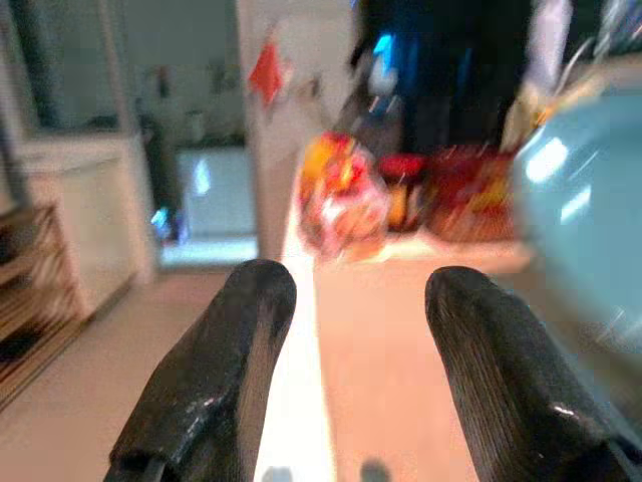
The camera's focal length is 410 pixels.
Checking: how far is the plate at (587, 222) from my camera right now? ~9.2 in
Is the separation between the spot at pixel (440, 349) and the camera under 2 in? Nope
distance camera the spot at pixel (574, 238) ~9.0 in
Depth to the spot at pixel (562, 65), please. ~28.2 in
